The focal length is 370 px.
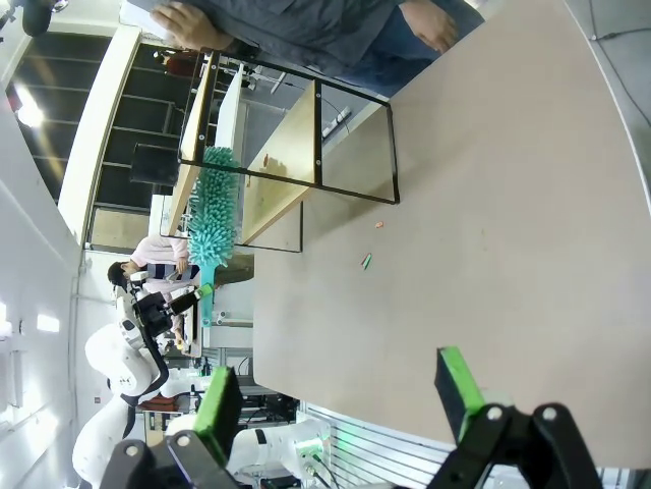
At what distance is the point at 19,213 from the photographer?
2420 millimetres

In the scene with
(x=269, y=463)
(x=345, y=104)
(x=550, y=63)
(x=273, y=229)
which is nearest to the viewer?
(x=550, y=63)

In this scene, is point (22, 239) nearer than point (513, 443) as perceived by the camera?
No

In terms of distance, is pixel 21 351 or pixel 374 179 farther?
pixel 21 351

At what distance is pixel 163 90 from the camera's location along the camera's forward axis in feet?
18.041

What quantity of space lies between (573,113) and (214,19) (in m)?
0.697

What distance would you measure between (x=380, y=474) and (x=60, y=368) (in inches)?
195.58

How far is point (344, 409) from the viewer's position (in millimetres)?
690

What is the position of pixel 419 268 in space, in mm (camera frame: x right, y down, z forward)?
(143, 25, 548)

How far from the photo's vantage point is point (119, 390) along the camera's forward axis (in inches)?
27.12

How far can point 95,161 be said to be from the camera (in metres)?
4.670

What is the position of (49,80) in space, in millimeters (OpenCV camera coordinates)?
(-4406, -2715, 4155)

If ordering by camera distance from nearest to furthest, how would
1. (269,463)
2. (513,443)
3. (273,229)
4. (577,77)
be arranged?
(513,443) → (577,77) → (269,463) → (273,229)

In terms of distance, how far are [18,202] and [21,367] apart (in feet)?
5.182

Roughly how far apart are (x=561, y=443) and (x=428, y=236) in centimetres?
47.8

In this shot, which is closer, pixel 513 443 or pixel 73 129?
pixel 513 443

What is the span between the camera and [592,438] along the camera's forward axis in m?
0.267

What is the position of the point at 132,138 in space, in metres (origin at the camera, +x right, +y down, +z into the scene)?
(-3.203, -1.881, 5.283)

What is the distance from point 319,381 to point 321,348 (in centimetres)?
7.7

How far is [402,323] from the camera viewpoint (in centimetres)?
56.9

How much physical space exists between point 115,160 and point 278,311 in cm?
547.6

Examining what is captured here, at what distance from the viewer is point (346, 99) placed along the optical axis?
8.063ft

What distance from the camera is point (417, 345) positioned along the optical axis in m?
0.531
